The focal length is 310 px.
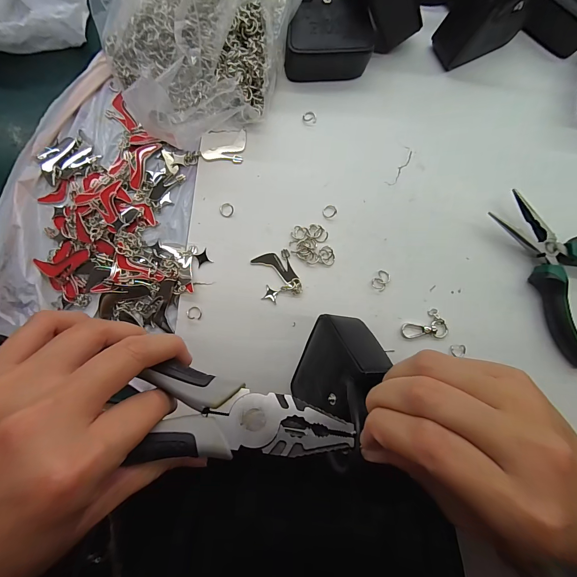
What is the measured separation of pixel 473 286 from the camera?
0.283 m

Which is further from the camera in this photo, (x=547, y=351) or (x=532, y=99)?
(x=532, y=99)

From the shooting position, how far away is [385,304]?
0.912 ft

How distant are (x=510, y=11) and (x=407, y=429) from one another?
34.0 centimetres

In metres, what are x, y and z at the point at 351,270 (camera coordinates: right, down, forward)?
(0.056, -0.017, 0.277)

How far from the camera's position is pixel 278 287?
269 mm

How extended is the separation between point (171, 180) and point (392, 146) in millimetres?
208

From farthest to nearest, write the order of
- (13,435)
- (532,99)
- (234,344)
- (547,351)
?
(532,99) → (547,351) → (234,344) → (13,435)

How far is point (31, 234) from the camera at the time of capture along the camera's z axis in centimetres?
25.0

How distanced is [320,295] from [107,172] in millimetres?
222

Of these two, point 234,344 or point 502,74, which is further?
point 502,74

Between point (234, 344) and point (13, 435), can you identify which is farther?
point (234, 344)

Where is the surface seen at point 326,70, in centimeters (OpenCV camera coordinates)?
(3.4, -20.1, 27.6)

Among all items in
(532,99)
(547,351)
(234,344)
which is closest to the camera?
(234,344)

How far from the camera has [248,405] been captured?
162 mm

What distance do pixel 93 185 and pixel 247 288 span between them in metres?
0.165

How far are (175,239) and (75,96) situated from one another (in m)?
0.162

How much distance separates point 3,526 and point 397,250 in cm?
29.0

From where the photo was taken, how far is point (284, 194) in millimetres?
279

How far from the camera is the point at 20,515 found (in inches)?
4.04

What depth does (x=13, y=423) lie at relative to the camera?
0.107 meters

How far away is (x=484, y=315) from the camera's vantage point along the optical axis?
284 mm

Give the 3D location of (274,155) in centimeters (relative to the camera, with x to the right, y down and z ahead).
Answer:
(-1.4, -12.5, 28.2)
